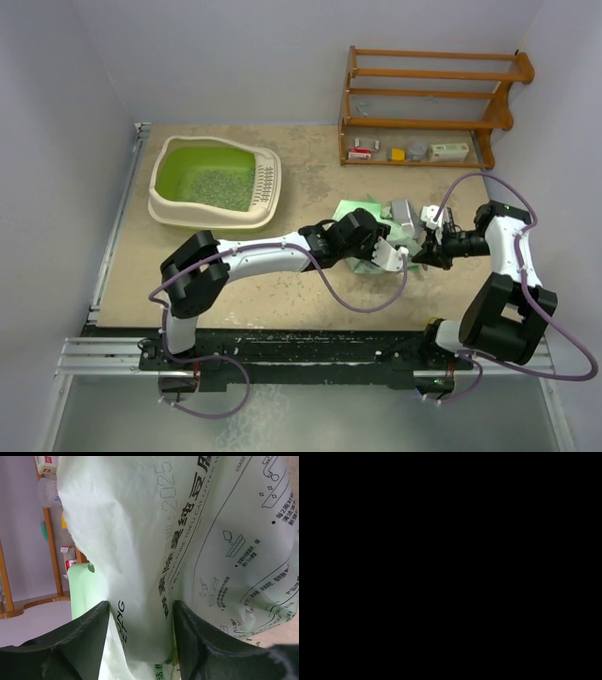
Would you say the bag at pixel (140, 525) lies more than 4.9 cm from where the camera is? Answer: yes
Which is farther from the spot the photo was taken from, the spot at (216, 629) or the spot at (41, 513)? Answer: the spot at (41, 513)
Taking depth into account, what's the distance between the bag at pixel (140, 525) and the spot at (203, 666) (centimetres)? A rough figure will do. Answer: 6 cm
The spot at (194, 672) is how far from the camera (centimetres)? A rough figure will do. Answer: 9 cm
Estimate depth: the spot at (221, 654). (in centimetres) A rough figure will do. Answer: 5 cm
